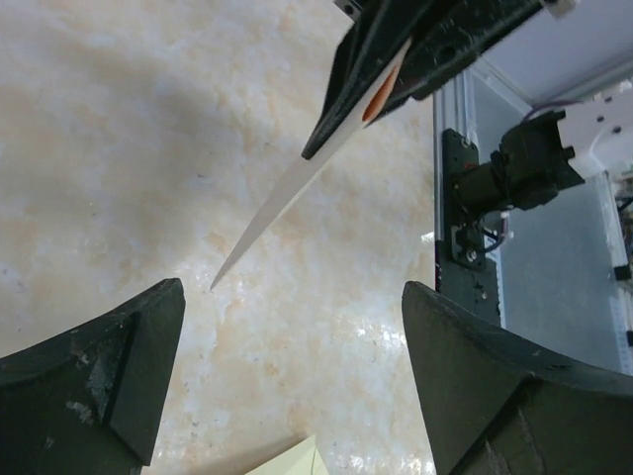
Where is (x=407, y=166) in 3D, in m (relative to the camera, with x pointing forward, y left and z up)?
(0.543, -0.113, 0.088)

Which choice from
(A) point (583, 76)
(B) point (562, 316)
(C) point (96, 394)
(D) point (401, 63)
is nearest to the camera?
(C) point (96, 394)

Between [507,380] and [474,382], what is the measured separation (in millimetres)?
15

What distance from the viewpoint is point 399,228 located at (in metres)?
0.499

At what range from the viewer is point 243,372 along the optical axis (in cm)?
33.2

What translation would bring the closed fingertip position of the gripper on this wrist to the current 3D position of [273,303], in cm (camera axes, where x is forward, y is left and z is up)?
(21.8, 2.8, -3.7)

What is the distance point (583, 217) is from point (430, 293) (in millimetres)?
845

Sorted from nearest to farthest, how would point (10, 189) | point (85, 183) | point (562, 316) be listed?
point (10, 189) < point (85, 183) < point (562, 316)

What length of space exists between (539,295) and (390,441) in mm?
370

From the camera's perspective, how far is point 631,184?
274.3 centimetres

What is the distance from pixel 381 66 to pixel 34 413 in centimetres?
18.9

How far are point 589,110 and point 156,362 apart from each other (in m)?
0.492

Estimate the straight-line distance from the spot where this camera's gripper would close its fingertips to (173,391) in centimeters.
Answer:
19.4

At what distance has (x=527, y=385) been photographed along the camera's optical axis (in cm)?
7.2

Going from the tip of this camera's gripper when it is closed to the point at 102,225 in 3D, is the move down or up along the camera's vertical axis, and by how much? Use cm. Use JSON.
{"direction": "up", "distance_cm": 2.8}

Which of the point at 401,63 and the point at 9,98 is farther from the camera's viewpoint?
the point at 9,98

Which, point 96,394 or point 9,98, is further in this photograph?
point 9,98

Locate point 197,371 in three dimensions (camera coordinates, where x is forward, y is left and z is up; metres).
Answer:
(0.309, 0.088, -0.099)

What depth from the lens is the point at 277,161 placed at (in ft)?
1.354

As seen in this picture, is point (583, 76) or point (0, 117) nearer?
point (0, 117)

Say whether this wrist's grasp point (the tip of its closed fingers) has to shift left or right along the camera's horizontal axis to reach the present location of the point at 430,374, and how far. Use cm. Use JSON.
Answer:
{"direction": "right", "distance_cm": 4.1}

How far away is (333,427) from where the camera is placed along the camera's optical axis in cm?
36.9

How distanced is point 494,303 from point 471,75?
38.0cm

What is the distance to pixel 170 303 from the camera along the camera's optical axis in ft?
0.431

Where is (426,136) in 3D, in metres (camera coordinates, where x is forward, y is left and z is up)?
(0.590, -0.149, 0.138)

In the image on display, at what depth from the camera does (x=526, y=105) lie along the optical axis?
32.14 inches

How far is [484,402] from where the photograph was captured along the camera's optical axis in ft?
0.284
